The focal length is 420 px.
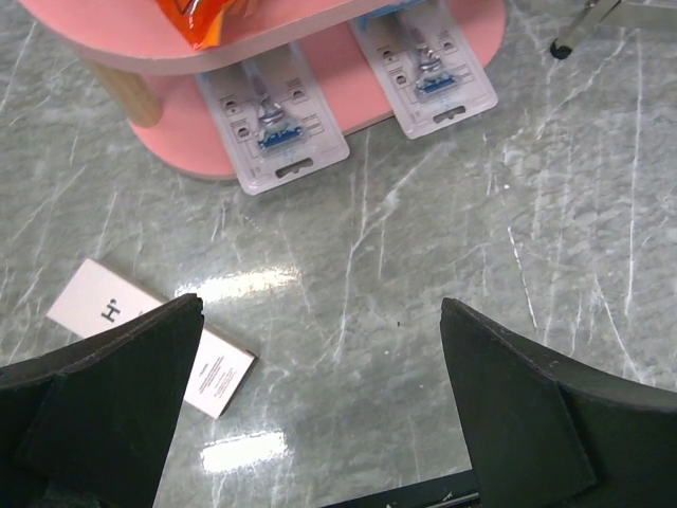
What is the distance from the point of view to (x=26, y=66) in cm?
40.5

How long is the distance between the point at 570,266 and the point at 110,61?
1.390 feet

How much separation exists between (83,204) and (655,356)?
1.886 feet

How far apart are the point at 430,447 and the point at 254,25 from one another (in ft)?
1.175

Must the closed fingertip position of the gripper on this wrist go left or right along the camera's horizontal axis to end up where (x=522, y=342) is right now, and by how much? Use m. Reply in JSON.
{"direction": "right", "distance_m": 0.050}

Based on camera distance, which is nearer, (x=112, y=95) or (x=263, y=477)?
(x=112, y=95)

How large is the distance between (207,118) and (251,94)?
0.045 m

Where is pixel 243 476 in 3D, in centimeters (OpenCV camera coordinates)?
(-8.1, 19.1, 35.7)

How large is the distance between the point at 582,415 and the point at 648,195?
19.12 inches

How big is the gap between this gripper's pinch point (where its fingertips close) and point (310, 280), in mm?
243

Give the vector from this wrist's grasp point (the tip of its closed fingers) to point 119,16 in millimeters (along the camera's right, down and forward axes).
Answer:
(-105, -140, 60)

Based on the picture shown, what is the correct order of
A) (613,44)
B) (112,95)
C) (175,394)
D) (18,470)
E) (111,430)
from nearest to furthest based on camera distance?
(18,470)
(111,430)
(175,394)
(112,95)
(613,44)

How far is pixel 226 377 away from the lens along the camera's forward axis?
337 millimetres

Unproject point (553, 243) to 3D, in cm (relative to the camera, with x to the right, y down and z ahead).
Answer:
(22.0, -1.3, 41.9)

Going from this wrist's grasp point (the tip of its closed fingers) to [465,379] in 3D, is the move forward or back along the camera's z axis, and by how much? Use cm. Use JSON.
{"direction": "back", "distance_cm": 3.0}

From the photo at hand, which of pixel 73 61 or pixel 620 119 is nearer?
pixel 73 61

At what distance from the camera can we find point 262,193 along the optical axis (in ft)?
1.319

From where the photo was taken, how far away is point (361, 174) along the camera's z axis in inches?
16.31

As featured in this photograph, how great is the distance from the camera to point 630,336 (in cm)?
40.8

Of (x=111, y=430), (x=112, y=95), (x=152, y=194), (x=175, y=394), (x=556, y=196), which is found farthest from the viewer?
(x=556, y=196)

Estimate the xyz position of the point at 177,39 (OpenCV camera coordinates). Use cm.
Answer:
(-8.1, -11.0, 20.8)

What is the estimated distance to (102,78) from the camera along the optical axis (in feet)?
0.986

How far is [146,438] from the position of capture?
0.350 ft

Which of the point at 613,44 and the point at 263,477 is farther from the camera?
the point at 613,44

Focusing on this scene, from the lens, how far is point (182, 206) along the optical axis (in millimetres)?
393

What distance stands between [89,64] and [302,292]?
9.50 inches

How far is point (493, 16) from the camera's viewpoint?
0.427 meters
